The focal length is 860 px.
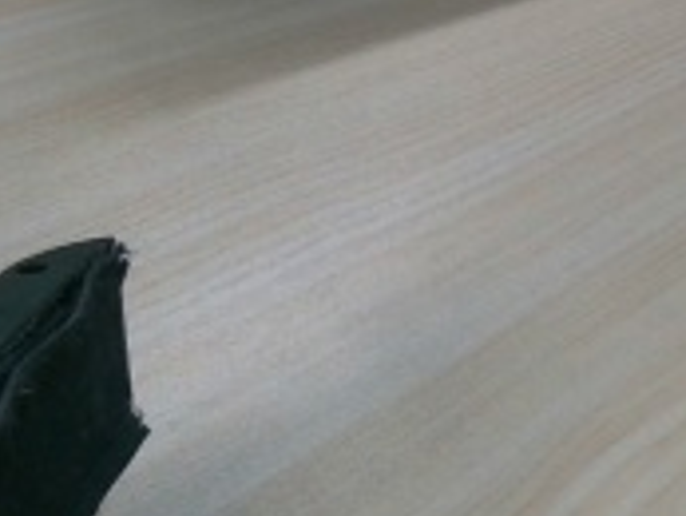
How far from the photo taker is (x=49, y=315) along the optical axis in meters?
0.082

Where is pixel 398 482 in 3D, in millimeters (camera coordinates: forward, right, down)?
(140, 9, 36)

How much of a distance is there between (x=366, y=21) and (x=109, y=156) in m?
0.072

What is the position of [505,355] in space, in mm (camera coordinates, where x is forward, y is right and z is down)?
(160, 30, 18)

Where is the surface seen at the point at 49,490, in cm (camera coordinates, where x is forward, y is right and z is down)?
(8.0, -2.6, 2.1)

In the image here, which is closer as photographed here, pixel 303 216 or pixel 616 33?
pixel 303 216

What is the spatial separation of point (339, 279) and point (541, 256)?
0.148 ft

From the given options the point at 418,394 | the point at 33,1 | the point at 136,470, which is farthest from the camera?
the point at 33,1

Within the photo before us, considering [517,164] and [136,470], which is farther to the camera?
[517,164]

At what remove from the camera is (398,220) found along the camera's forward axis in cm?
16.9

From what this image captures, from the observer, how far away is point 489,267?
0.169 m

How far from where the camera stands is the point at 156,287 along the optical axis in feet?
0.479

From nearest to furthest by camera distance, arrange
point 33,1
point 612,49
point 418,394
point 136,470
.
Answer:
point 136,470, point 418,394, point 33,1, point 612,49

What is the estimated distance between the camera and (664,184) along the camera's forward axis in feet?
0.651

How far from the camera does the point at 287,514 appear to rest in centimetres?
13.3

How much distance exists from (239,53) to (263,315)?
0.201ft

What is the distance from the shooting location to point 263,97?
176 mm

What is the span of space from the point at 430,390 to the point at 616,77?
109 mm

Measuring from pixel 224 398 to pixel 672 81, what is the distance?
150 mm

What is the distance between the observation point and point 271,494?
0.133m

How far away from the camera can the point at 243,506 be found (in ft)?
0.430

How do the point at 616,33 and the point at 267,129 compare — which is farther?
the point at 616,33

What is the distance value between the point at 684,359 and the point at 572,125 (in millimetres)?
61
